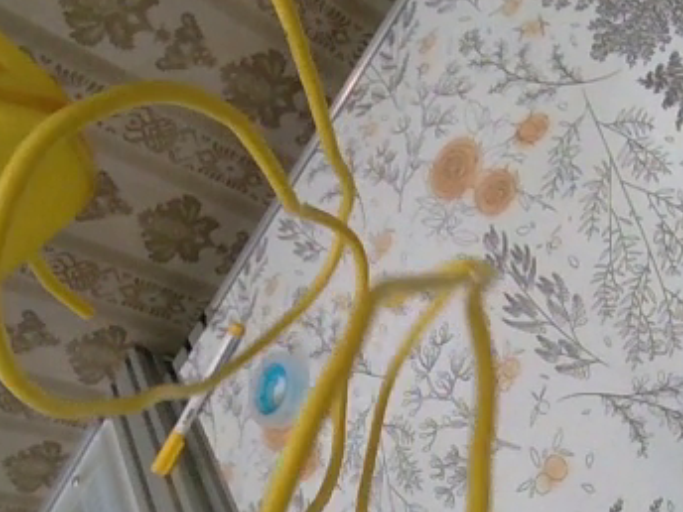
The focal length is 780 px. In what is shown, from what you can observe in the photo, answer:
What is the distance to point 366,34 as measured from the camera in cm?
66.6

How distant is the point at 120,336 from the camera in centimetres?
71.8

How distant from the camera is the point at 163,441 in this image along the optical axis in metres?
0.625

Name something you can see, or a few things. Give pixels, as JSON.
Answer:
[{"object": "cable", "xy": [481, 423]}]

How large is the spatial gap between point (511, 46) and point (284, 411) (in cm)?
27.0

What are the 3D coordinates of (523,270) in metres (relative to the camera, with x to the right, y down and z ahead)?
(0.095, 0.008, 0.403)

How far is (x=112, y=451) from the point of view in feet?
2.268

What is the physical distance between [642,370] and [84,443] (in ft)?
1.873

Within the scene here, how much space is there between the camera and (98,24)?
58.0cm

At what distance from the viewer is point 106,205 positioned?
65.1cm

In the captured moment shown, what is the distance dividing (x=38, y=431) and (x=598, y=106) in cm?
58.8

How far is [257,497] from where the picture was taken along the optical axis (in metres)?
0.512

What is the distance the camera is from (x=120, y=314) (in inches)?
27.85

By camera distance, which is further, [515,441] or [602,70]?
[602,70]

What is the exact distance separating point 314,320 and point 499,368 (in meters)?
0.167

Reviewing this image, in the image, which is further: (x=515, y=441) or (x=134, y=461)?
(x=134, y=461)

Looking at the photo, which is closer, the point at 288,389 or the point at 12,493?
the point at 288,389

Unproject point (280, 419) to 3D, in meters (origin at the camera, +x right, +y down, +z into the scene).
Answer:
(-0.041, 0.110, 0.516)
